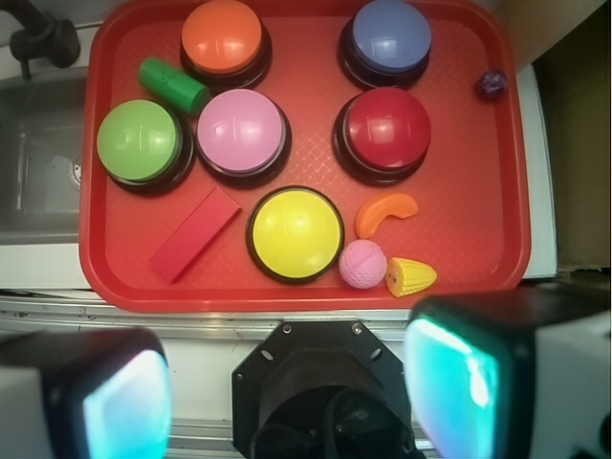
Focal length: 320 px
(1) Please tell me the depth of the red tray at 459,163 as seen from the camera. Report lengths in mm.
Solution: 324 mm
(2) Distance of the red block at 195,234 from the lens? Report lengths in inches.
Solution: 11.9 in
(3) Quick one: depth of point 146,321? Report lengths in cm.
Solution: 31.1 cm
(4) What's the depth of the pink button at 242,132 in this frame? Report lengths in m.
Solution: 0.284 m
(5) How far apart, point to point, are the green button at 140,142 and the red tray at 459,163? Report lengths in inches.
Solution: 12.5 in
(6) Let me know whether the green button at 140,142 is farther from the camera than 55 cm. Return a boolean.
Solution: false
